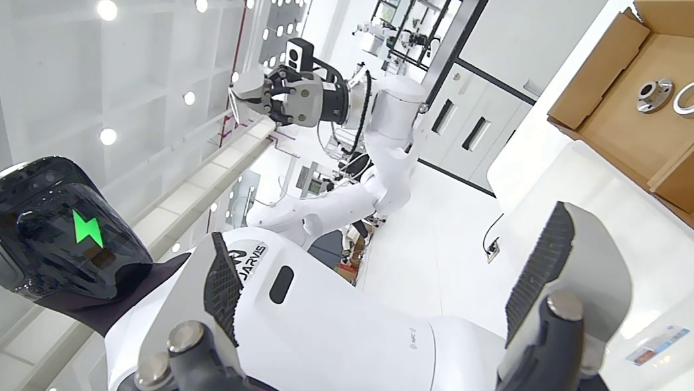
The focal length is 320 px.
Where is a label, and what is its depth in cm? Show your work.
Position in the image: (655, 345)
Opposite edges: (631, 361), (681, 327)
Size in pixels = √((681 − 631)² + (361 − 327)²) = 60 px
Physical size ≈ 6.7 cm
Depth = focal length × physical size / size in pixels = 320 × 6.7 / 60 = 35.7 cm
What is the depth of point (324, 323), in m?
0.46
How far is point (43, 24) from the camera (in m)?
3.18
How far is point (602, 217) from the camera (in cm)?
48.0
